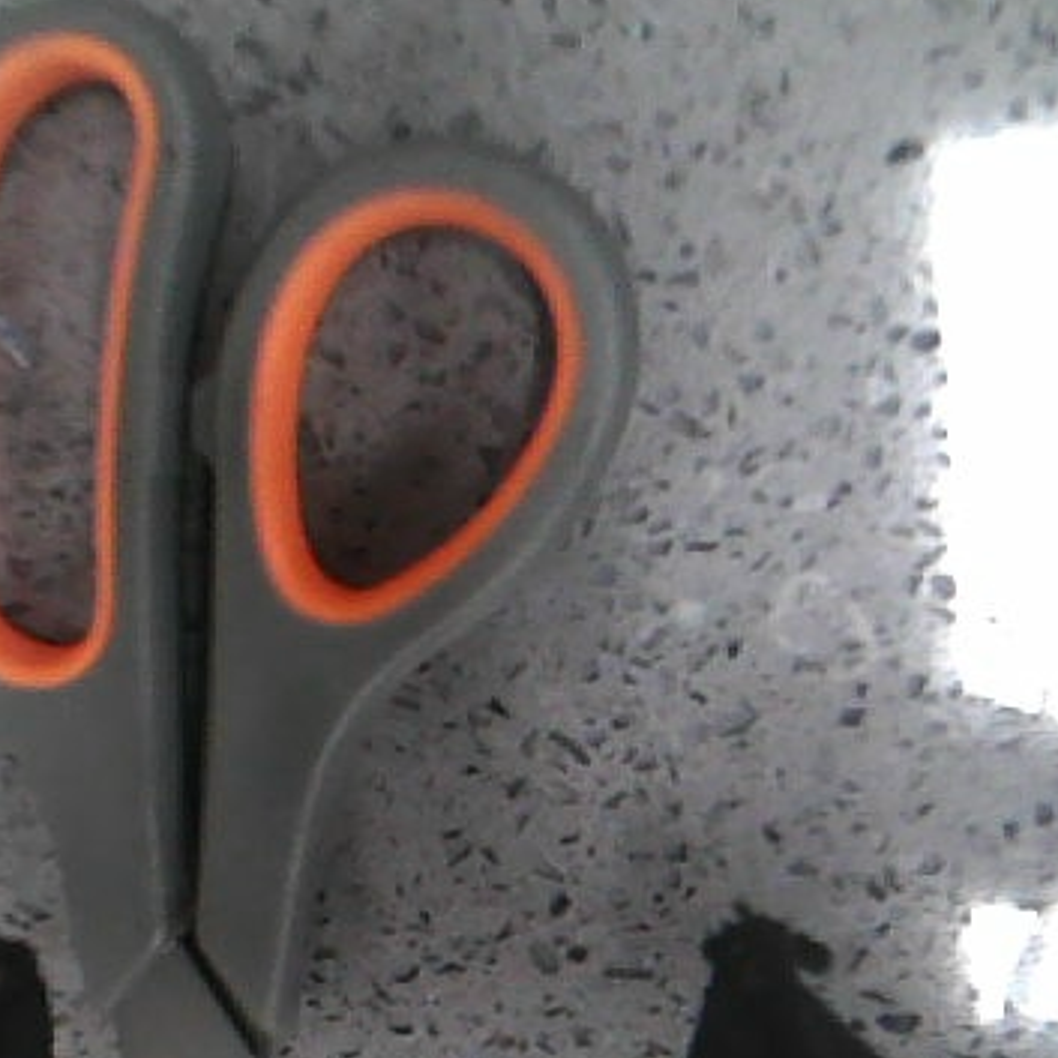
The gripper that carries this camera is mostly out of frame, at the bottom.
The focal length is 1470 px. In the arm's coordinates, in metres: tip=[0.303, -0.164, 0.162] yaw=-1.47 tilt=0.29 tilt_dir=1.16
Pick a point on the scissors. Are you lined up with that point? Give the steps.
Scissors: at (181, 798)
Where the gripper would land: (465, 861)
Offset right in the picture ~ -0.030 m
Offset up in the picture ~ 0.005 m
Picture right, in the arm's axes = (cos(yaw), sin(yaw)) = (cos(-1.47), sin(-1.47)) = (0.101, -0.995)
Picture up, in the arm's axes = (-sin(yaw), cos(yaw)) = (0.995, 0.101)
Move = offset right * picture right + offset up * picture up = -0.030 * (0.101, -0.995) + 0.005 * (0.995, 0.101) = (0.002, 0.030) m
Target = tip + move = (0.303, -0.164) + (0.002, 0.030) = (0.305, -0.134) m
Length of the move = sqrt(0.002**2 + 0.030**2) = 0.030 m
Lined up (within 0.02 m)? 0.030 >= 0.02, so no
